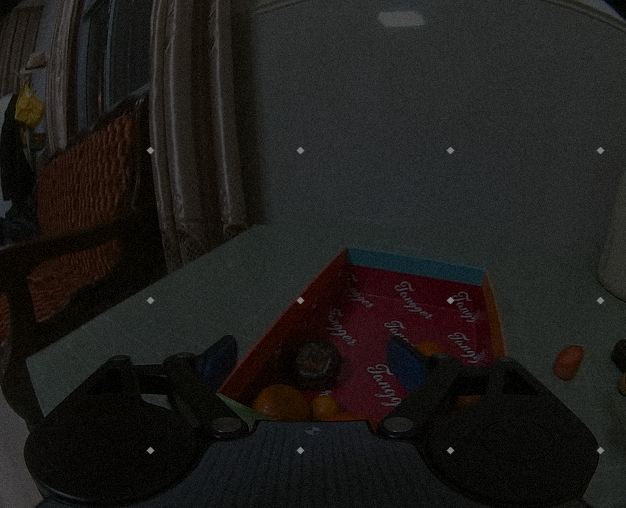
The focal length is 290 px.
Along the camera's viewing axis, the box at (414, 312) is 0.316 m out.
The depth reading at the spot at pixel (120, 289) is 0.651 m.
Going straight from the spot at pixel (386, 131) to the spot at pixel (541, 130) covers 0.304 m.
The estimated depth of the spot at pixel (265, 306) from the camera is 0.345 m.
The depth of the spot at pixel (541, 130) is 0.355 m.
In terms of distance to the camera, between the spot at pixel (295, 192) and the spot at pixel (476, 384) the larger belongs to the spot at pixel (295, 192).
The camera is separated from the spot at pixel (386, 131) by 0.501 m.
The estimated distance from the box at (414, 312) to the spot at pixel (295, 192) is 0.427 m.
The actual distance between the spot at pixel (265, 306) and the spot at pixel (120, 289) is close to 0.544 m.
